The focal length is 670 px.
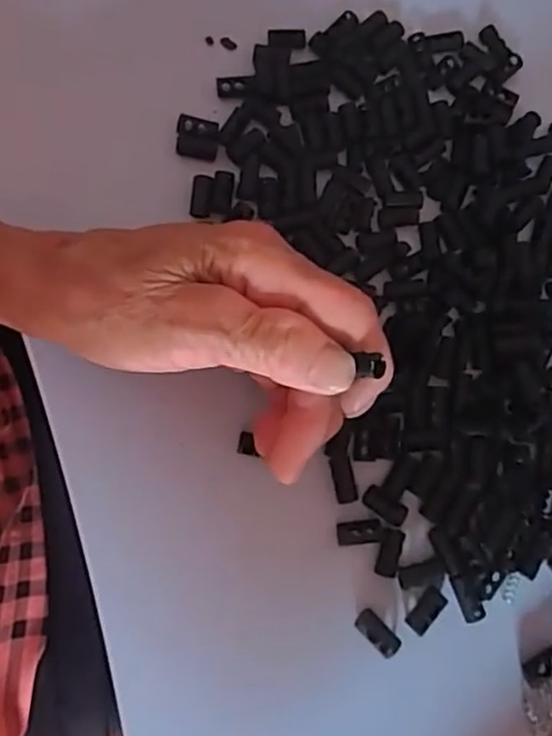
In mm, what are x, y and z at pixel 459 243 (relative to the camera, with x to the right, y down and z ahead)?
(85, -58, 297)

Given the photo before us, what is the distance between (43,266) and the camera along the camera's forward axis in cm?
22.4

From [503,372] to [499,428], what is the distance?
24 mm

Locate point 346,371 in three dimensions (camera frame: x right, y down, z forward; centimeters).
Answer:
(2.4, -0.1, 22.3)

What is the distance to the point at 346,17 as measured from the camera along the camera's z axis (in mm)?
300

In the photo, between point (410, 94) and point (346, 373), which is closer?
point (346, 373)

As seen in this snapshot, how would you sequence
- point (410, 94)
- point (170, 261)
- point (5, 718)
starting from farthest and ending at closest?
point (5, 718) → point (410, 94) → point (170, 261)

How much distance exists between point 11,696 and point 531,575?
0.273 meters

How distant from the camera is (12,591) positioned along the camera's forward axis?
0.395 m

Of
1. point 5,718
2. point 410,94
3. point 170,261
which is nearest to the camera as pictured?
point 170,261

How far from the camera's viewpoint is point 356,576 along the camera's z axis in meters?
0.289

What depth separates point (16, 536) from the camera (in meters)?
0.397

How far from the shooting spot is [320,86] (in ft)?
0.977

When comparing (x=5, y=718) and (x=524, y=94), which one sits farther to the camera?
(x=5, y=718)

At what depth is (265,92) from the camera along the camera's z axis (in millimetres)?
297

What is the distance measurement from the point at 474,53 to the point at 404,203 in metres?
0.088

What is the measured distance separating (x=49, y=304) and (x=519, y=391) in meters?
0.191

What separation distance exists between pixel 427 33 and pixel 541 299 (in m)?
0.141

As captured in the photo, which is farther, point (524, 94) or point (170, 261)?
point (524, 94)

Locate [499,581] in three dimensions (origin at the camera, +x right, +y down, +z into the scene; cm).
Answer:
(9.3, 8.4, 28.9)

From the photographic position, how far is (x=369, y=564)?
0.288 metres

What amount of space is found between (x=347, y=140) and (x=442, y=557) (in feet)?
0.608

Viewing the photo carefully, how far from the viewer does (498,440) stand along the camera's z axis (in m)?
0.289
